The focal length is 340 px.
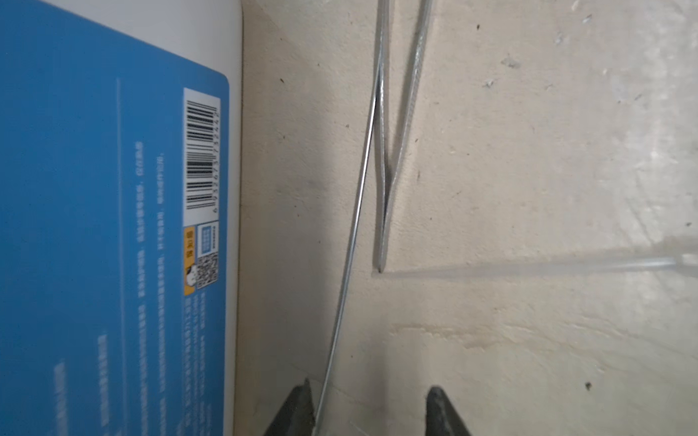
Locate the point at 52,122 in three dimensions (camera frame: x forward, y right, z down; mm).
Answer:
(89, -75, -23)

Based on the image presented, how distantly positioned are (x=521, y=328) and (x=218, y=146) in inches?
5.59

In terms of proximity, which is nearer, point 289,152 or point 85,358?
point 85,358

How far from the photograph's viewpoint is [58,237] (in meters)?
0.09

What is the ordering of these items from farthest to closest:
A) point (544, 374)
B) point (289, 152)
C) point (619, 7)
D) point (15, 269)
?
point (289, 152) > point (544, 374) > point (619, 7) > point (15, 269)

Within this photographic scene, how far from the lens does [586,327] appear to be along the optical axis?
123mm

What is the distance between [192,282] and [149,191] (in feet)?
0.13

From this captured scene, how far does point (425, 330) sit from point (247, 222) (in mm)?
98

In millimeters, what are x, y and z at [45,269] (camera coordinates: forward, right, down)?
(92, -78, 13)

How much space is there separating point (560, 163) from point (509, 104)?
0.03 m

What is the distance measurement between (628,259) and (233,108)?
0.17 meters

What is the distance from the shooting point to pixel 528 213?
0.413 ft

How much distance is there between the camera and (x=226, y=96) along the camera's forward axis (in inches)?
5.73

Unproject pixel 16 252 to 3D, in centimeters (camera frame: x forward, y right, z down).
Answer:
(8.6, -8.0, 0.8)

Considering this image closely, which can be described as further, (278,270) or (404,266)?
(278,270)

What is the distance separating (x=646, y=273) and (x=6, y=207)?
0.625 feet

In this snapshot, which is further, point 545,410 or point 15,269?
point 545,410

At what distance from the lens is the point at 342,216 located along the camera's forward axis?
154mm

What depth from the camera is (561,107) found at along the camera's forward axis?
0.12 meters

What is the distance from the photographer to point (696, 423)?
11.4 centimetres

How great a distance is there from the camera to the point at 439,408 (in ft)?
0.27

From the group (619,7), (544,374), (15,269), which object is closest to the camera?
(15,269)

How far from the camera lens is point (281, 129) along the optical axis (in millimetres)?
160
